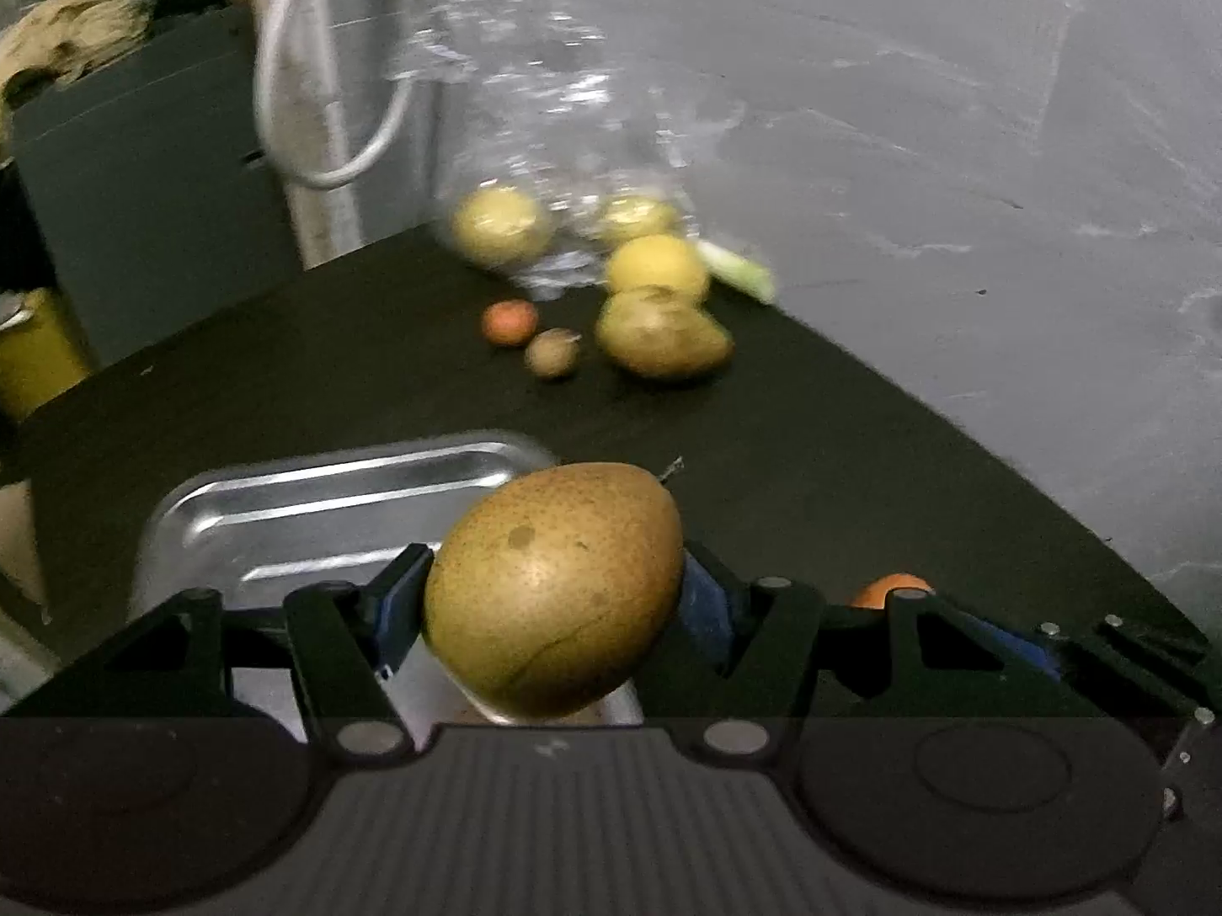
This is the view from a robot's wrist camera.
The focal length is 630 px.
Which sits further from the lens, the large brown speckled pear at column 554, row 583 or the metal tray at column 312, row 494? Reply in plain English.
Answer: Checking the metal tray at column 312, row 494 against the large brown speckled pear at column 554, row 583, the farther from the camera turns out to be the metal tray.
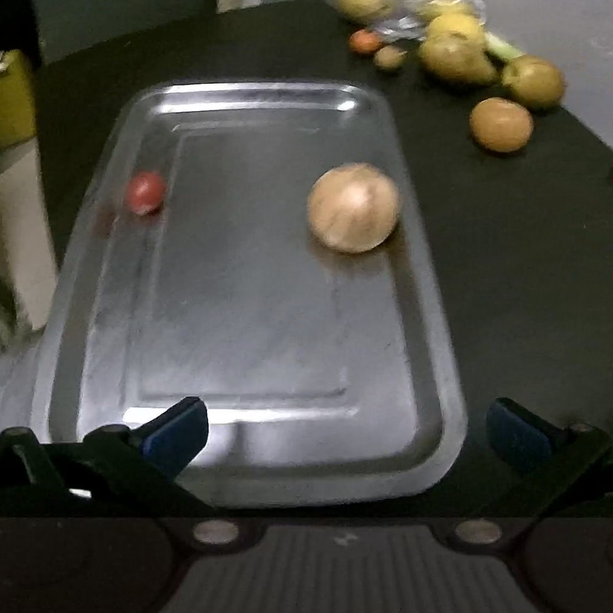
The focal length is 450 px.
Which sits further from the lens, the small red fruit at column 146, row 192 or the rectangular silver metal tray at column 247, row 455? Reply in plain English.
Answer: Checking the rectangular silver metal tray at column 247, row 455 against the small red fruit at column 146, row 192, the farther from the camera turns out to be the small red fruit.
